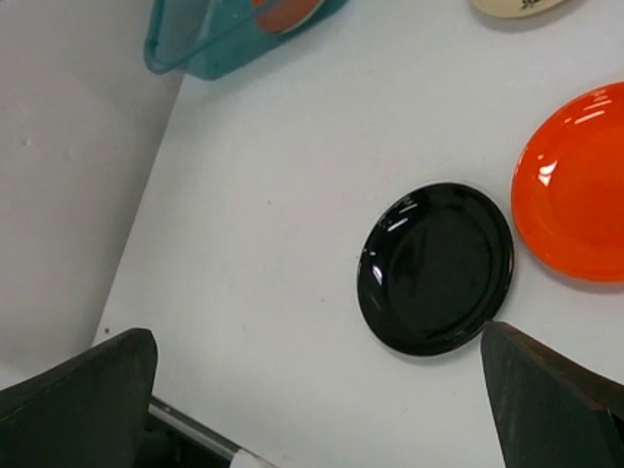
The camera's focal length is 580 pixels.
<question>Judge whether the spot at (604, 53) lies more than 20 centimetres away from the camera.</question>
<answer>yes</answer>
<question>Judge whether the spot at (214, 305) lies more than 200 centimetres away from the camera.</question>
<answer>no</answer>
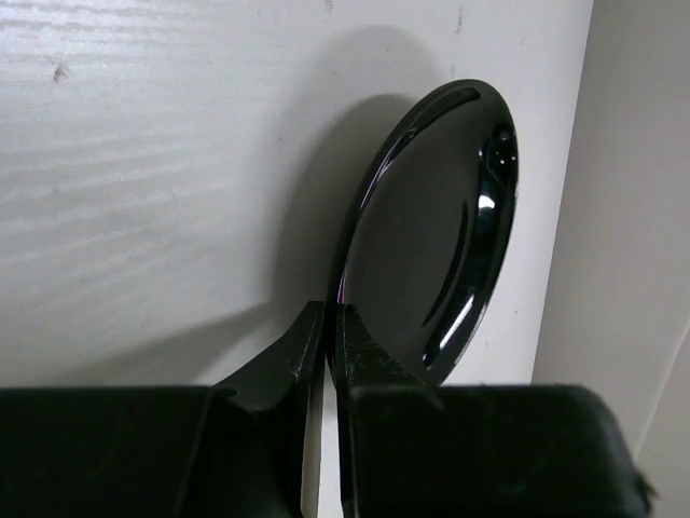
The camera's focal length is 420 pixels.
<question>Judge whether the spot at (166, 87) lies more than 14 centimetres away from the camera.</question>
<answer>no</answer>
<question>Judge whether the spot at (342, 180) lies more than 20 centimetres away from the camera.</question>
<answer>no</answer>
